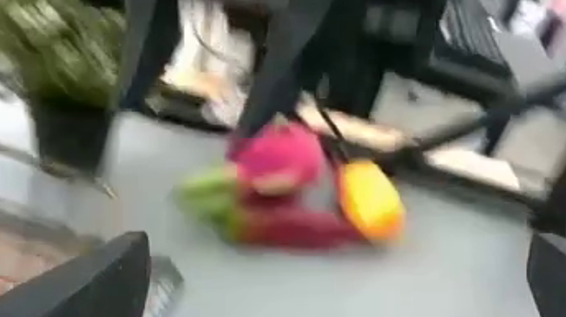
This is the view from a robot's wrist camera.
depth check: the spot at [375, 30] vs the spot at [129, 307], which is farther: spot at [375, 30]
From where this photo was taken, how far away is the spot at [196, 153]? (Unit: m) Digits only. 0.601
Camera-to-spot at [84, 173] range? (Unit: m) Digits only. 0.514
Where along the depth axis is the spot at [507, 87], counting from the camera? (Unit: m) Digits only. 0.933
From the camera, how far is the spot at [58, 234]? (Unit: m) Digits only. 0.442
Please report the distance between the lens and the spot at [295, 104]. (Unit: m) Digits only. 0.233
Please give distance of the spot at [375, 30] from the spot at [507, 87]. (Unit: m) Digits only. 0.785
